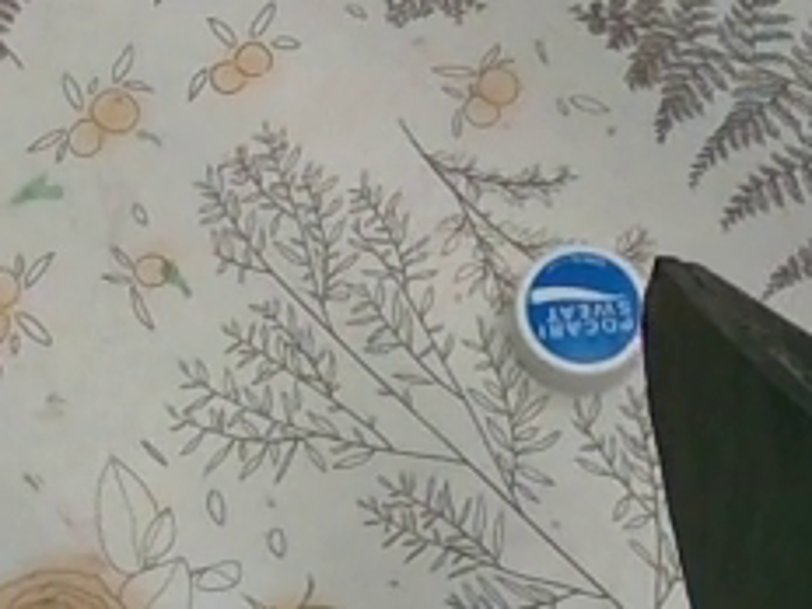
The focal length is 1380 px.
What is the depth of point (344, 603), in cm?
29.1
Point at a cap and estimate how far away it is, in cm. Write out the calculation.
Pixel: (579, 306)
Edges: (579, 246), (579, 390)
Apparent size = 390 − 246 = 144 px
Actual size ≈ 3.1 cm
Depth = focal length × actual size / apparent size = 1380 × 3.1 / 144 = 29.7 cm
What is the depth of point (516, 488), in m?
0.30
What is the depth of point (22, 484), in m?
0.31
